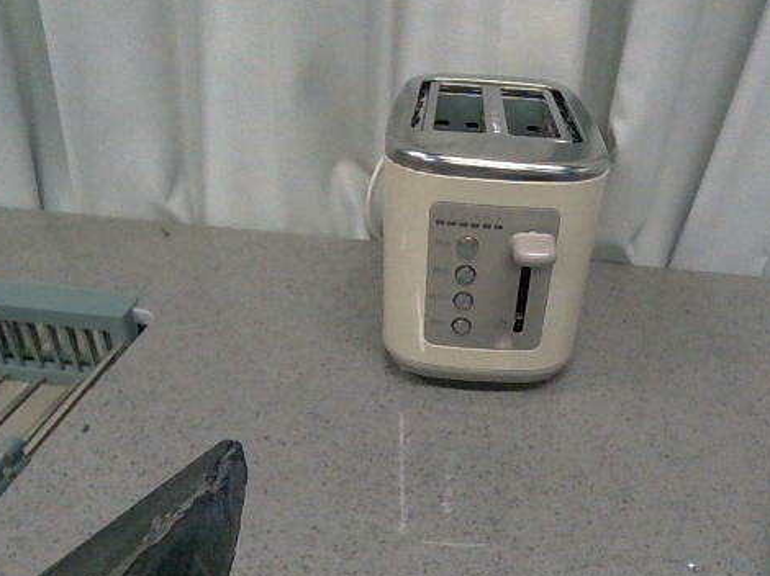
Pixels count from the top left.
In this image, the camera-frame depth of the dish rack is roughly 60.7 centimetres.
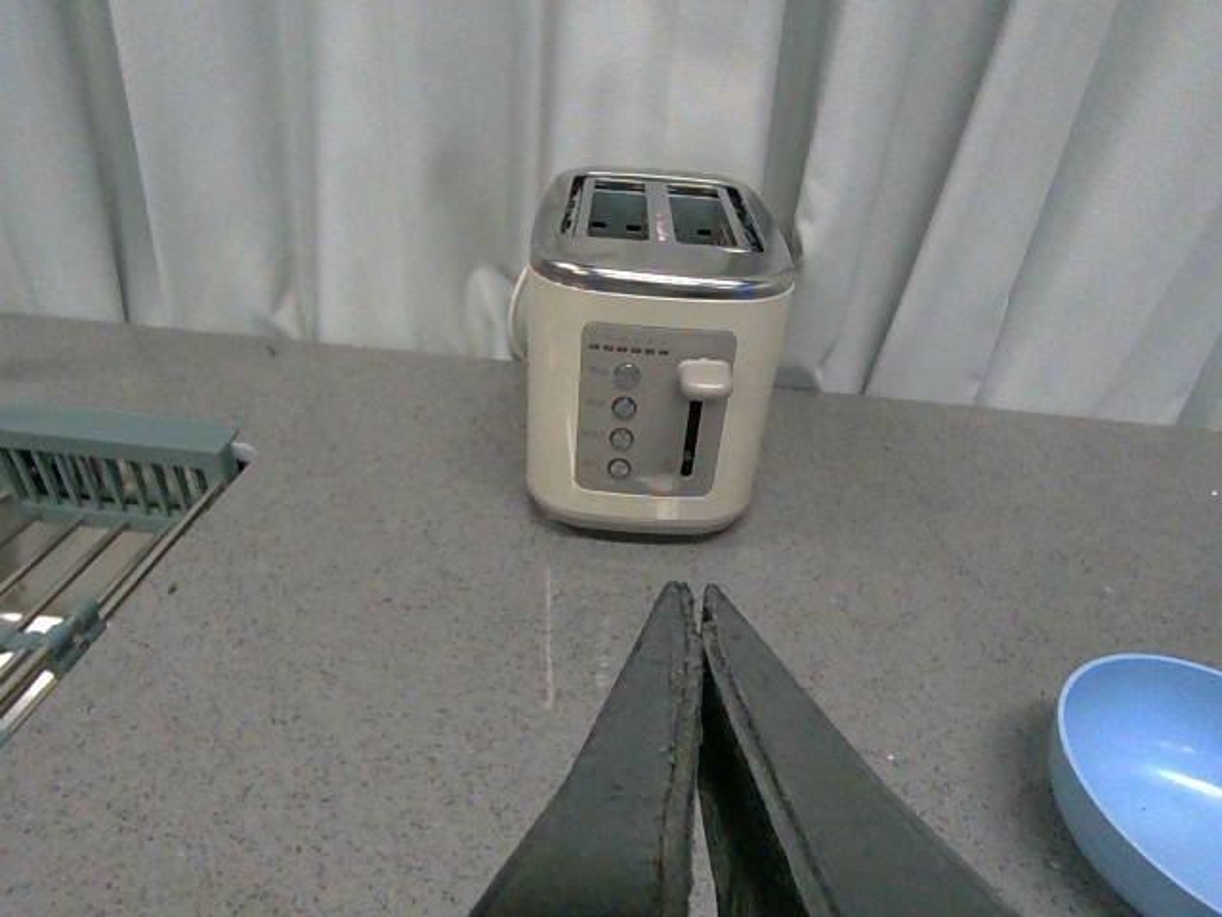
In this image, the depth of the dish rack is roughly 60.2 centimetres.
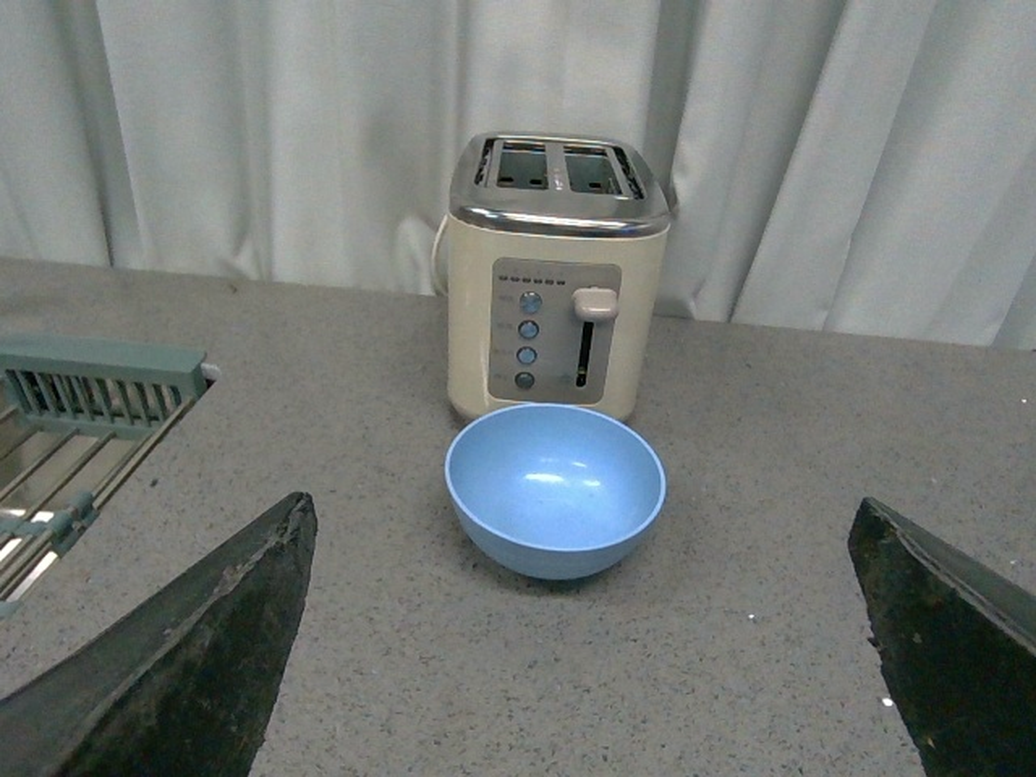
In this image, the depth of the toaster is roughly 41.3 centimetres.
